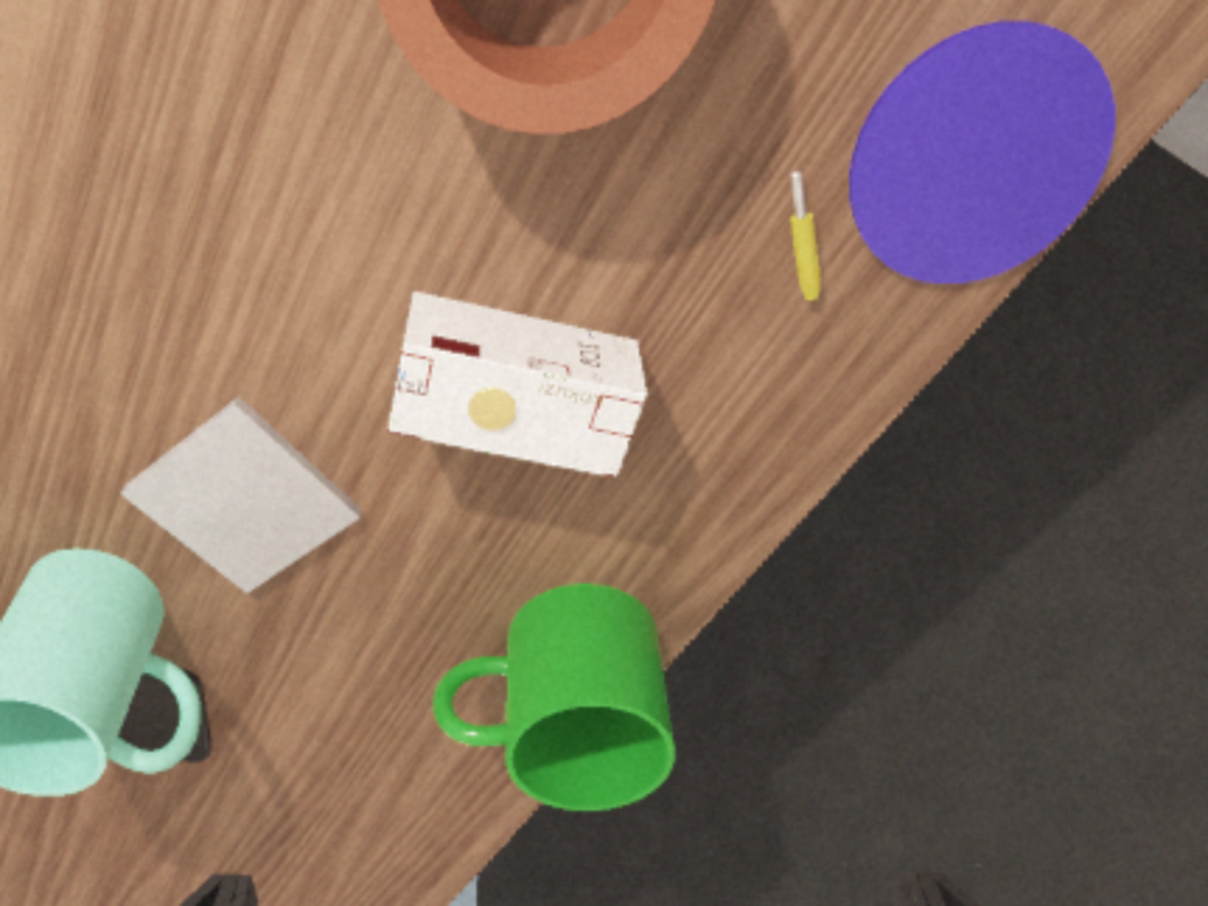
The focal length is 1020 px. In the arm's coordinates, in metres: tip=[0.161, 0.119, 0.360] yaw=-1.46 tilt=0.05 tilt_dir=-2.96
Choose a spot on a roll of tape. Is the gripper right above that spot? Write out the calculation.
Roll of tape: pixel (553, 71)
Spot straight below the gripper: (541, 121)
Error right in the picture ~ 0.004 m
Error up in the picture ~ 0.011 m
Picture right, in the arm's axes = (cos(yaw), sin(yaw)) = (cos(-1.46), sin(-1.46)) = (0.111, -0.994)
Picture up, in the arm's axes = (-sin(yaw), cos(yaw)) = (0.994, 0.111)
Move = error right * picture right + error up * picture up = 0.004 * (0.111, -0.994) + 0.011 * (0.994, 0.111) = (0.011, -0.003) m
Target = tip + move = (0.161, 0.119) + (0.011, -0.003) = (0.172, 0.116) m
Length of the move = sqrt(0.011**2 + (-0.003)**2) = 0.011 m
Lined up (within 0.02 m)? 0.011 < 0.02, so yes
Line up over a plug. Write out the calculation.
Plug: pixel (805, 242)
Spot straight below the gripper: (541, 121)
Error right in the picture ~ 0.104 m
Error up in the picture ~ -0.057 m
Picture right, in the arm's axes = (cos(yaw), sin(yaw)) = (cos(-1.46), sin(-1.46)) = (0.111, -0.994)
Picture up, in the arm's axes = (-sin(yaw), cos(yaw)) = (0.994, 0.111)
Move = error right * picture right + error up * picture up = 0.104 * (0.111, -0.994) + (-0.057) * (0.994, 0.111) = (-0.045, -0.110) m
Target = tip + move = (0.161, 0.119) + (-0.045, -0.110) = (0.116, 0.009) m
Length of the move = sqrt((-0.045)**2 + (-0.110)**2) = 0.119 m
Lined up already (within 0.02 m)? 0.119 >= 0.02, so no
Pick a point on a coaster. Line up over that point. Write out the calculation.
Coaster: pixel (982, 152)
Spot straight below the gripper: (541, 121)
Error right in the picture ~ 0.165 m
Error up in the picture ~ -0.024 m
Picture right, in the arm's axes = (cos(yaw), sin(yaw)) = (cos(-1.46), sin(-1.46)) = (0.111, -0.994)
Picture up, in the arm's axes = (-sin(yaw), cos(yaw)) = (0.994, 0.111)
Move = error right * picture right + error up * picture up = 0.165 * (0.111, -0.994) + (-0.024) * (0.994, 0.111) = (-0.006, -0.167) m
Target = tip + move = (0.161, 0.119) + (-0.006, -0.167) = (0.155, -0.048) m
Length of the move = sqrt((-0.006)**2 + (-0.167)**2) = 0.167 m
Lined up already (within 0.02 m)? 0.167 >= 0.02, so no
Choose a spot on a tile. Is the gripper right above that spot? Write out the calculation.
Tile: pixel (242, 497)
Spot straight below the gripper: (541, 121)
Error right in the picture ~ -0.136 m
Error up in the picture ~ -0.180 m
Picture right, in the arm's axes = (cos(yaw), sin(yaw)) = (cos(-1.46), sin(-1.46)) = (0.111, -0.994)
Picture up, in the arm's axes = (-sin(yaw), cos(yaw)) = (0.994, 0.111)
Move = error right * picture right + error up * picture up = -0.136 * (0.111, -0.994) + (-0.180) * (0.994, 0.111) = (-0.194, 0.115) m
Target = tip + move = (0.161, 0.119) + (-0.194, 0.115) = (-0.033, 0.234) m
Length of the move = sqrt((-0.194)**2 + 0.115**2) = 0.226 m
Lined up (within 0.02 m)? 0.226 >= 0.02, so no
